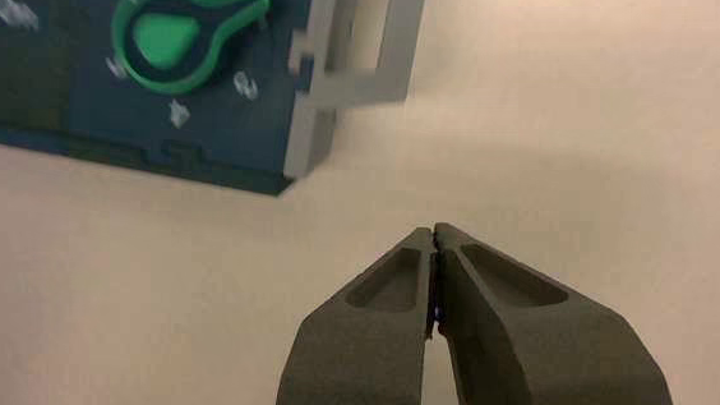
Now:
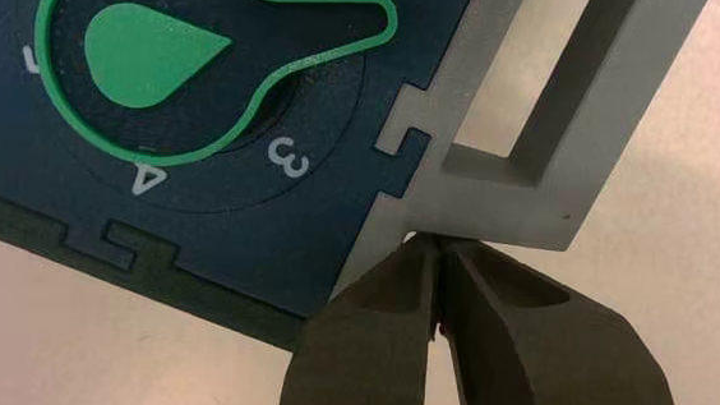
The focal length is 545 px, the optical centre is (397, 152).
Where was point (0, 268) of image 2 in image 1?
hidden
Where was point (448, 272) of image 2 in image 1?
on the gripper
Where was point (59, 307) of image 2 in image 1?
hidden
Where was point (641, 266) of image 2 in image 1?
out of view
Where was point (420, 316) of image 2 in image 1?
on the gripper
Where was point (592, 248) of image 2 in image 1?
out of view
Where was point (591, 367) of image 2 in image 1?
on the gripper
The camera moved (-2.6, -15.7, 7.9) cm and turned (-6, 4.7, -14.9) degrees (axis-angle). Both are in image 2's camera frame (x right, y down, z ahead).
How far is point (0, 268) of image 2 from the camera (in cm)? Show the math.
Match in image 1: hidden, so can't triangulate
Depth by eye ~ 22.0 cm
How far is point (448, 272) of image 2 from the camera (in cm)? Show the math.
Match in image 1: it moves with the camera, so can't triangulate
Depth by eye ~ 11.8 cm
